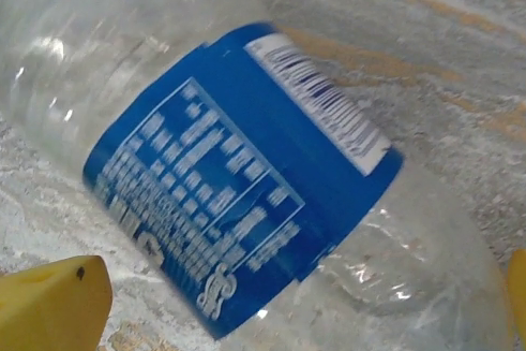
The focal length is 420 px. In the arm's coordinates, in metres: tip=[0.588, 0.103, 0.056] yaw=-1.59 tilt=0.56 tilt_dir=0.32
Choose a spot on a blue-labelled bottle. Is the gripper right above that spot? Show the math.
Blue-labelled bottle: pixel (238, 189)
Going straight down, the gripper lands at: (308, 272)
Gap right in the picture ≈ -0.006 m
Gap up in the picture ≈ 0.021 m
Picture right, in the arm's axes = (cos(yaw), sin(yaw)) = (cos(-1.59), sin(-1.59)) = (-0.019, -1.000)
Picture up, in the arm's axes = (-sin(yaw), cos(yaw)) = (1.000, -0.019)
Move = gap right · picture right + gap up · picture up = -0.006 · (-0.019, -1.000) + 0.021 · (1.000, -0.019) = (0.021, 0.006) m
Target = tip + move = (0.588, 0.103) + (0.021, 0.006) = (0.609, 0.109) m
Distance to move = √(0.021² + 0.006²) = 0.022 m
Lined up (within 0.02 m)? 0.022 ≥ 0.02, so no
